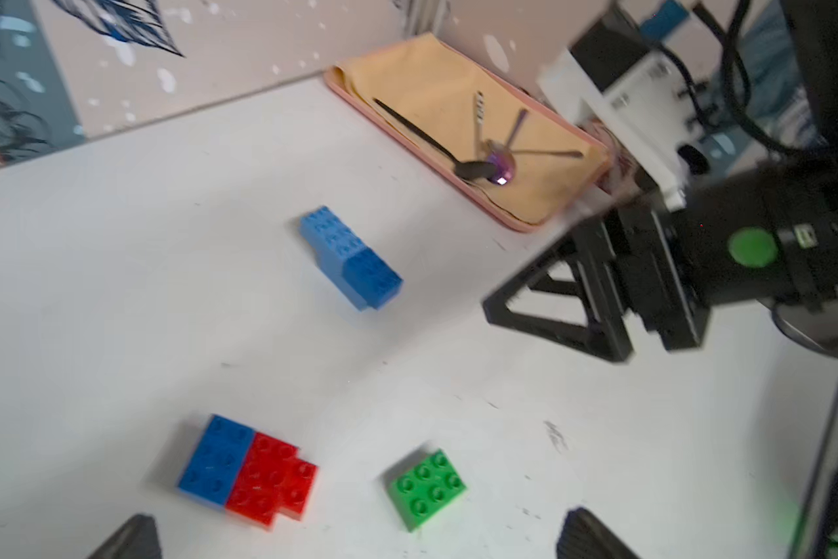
Prompt: Could you estimate how far the blue brick at pixel (214, 466) is from the fingertips of the gripper?
Response: roughly 0.220 m

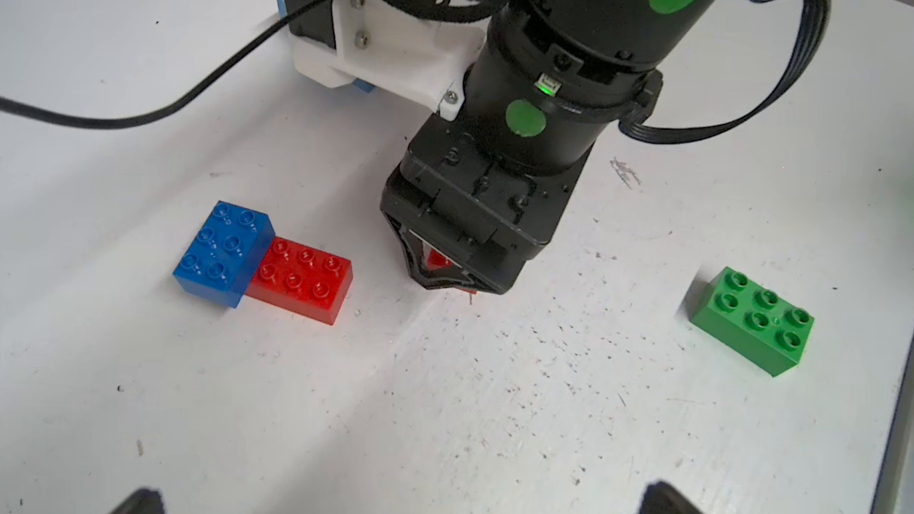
Prompt: Could you estimate how far the red lego brick at pixel (304, 277) is from the fingertips of the gripper?
Response: roughly 0.188 m

